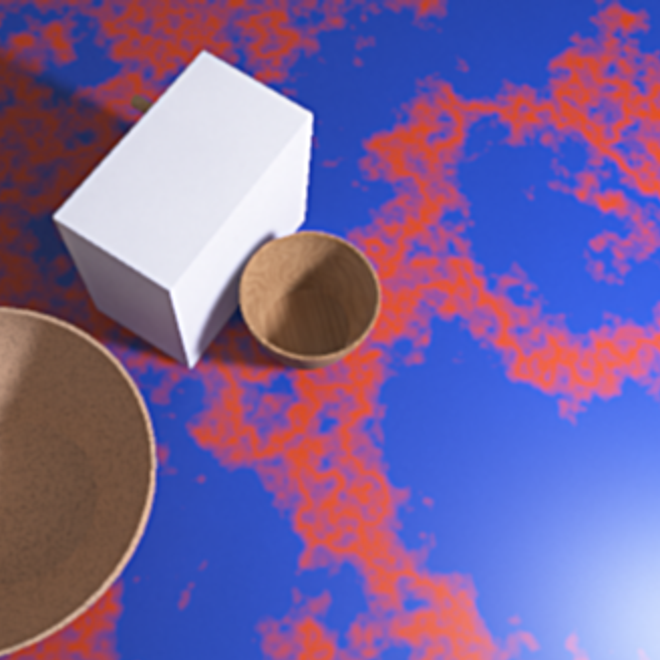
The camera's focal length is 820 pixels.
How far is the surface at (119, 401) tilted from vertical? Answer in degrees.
24
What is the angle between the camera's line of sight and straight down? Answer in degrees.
23
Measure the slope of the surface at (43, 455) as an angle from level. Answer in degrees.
0
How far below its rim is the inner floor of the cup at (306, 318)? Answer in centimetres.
4.4
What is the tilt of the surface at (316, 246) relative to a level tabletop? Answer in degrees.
80
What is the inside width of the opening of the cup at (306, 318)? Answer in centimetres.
6.7
